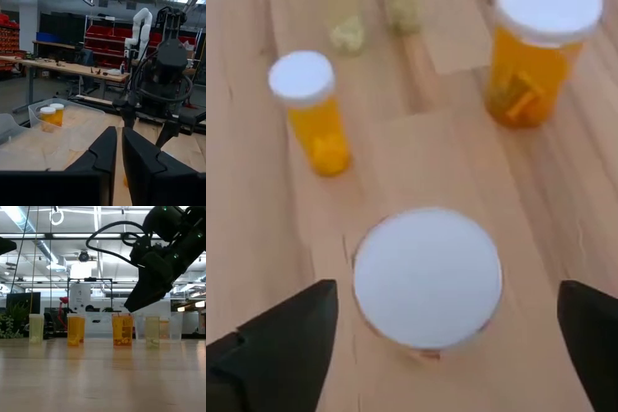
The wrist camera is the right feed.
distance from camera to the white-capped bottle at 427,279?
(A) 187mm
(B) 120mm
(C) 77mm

(B) 120mm

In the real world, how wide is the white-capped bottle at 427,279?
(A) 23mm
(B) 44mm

(B) 44mm

